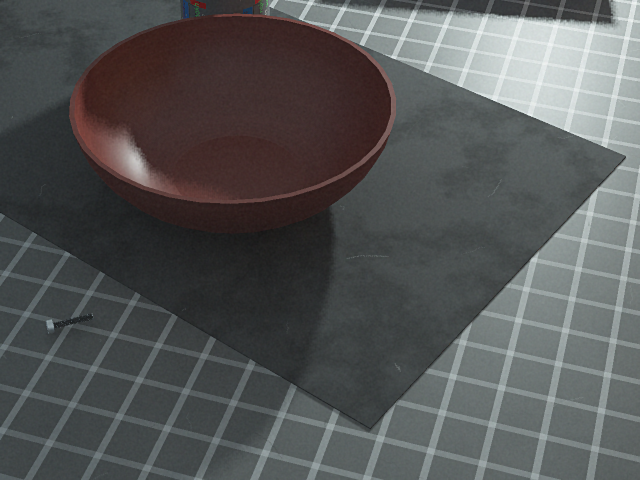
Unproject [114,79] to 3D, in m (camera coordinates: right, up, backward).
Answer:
(-0.128, 0.100, -0.772)

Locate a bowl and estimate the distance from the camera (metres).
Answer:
(233,120), 0.804 metres

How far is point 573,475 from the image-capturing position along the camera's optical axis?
60.3 cm

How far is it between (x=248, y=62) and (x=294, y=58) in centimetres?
3.1

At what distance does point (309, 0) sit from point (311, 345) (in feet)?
1.178

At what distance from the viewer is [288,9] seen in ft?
3.027

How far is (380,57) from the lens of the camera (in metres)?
0.875

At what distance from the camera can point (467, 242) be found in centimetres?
72.8

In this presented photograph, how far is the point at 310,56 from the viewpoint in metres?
0.798

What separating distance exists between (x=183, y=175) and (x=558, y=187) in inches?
9.17

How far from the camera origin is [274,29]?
31.54 inches

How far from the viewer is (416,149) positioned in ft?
2.609

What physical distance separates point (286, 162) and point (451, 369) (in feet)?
0.630

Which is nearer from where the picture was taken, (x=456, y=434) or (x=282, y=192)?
(x=456, y=434)

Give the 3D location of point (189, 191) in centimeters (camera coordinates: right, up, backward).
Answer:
(-8.0, 3.0, -75.3)

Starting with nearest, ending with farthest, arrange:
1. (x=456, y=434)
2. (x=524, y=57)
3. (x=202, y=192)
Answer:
(x=456, y=434), (x=202, y=192), (x=524, y=57)

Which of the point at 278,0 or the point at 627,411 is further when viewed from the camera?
the point at 278,0

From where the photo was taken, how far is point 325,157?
77.3 cm
